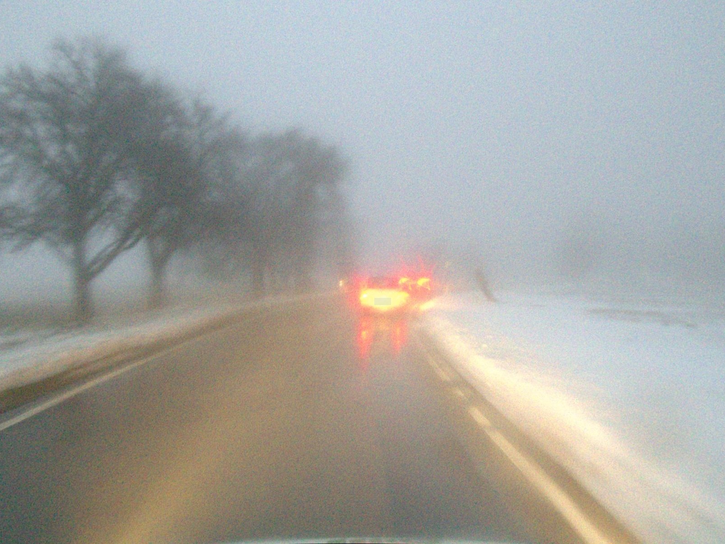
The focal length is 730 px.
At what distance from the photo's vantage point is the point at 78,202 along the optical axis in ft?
62.6

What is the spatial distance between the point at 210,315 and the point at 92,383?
12528 millimetres

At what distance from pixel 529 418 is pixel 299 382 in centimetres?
327

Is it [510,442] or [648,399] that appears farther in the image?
[648,399]

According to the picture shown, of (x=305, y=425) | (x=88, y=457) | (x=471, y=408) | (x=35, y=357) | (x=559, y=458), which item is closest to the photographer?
(x=88, y=457)

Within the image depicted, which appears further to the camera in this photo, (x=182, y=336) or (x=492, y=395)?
(x=182, y=336)

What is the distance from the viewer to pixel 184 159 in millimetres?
23107

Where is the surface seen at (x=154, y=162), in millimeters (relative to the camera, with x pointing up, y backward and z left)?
(2966, -20727, 5929)

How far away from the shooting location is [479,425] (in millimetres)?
7559

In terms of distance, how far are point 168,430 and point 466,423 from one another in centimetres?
295

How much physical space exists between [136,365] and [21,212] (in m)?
11.3

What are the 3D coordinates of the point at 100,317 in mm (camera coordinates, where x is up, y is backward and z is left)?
(-1397, -23390, 8442)

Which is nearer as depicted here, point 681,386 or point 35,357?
point 681,386

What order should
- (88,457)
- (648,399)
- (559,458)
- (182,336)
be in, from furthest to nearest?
1. (182,336)
2. (648,399)
3. (559,458)
4. (88,457)

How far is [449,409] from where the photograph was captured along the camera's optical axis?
818 cm

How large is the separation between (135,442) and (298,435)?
1.43 metres

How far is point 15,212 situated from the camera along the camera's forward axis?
20215 mm

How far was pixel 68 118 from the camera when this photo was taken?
19928 millimetres

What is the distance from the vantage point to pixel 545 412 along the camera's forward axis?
829 cm

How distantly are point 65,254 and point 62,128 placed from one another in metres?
4.94

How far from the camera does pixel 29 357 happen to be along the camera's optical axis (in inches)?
464

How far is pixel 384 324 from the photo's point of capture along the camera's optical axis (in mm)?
26117

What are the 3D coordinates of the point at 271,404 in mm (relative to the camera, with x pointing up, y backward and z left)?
(-1445, -8357, 1037)
